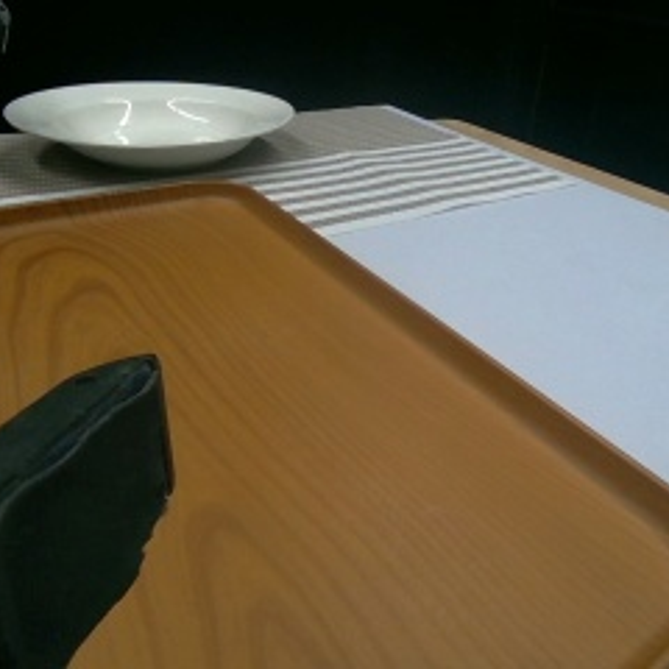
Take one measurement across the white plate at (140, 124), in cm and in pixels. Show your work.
Physical size ≈ 19.6 cm
Edges: (12, 125), (285, 125)
Apparent size = 285 − 12 = 273 px
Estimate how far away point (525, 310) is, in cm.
32.0
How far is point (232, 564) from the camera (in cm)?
17.1
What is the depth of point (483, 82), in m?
1.194
